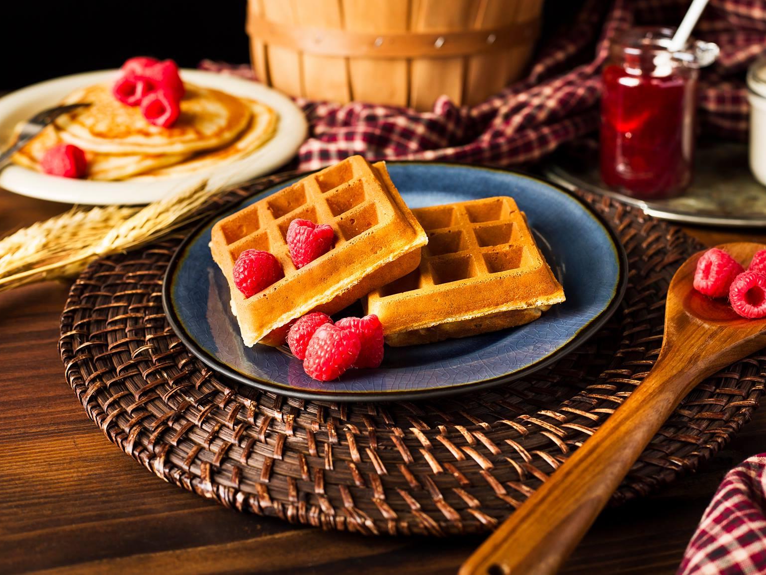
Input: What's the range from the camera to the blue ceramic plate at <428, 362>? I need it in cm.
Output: Around 59.1cm.
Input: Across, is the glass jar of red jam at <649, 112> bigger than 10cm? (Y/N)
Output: N
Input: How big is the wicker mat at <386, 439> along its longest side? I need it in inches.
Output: Probably 11.5in.
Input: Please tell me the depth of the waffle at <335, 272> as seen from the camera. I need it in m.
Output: I'd say 0.604m.
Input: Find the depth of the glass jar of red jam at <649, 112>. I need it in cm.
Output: Looks like 75.5cm.
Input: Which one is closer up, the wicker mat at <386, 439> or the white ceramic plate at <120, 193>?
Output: Closer: the wicker mat
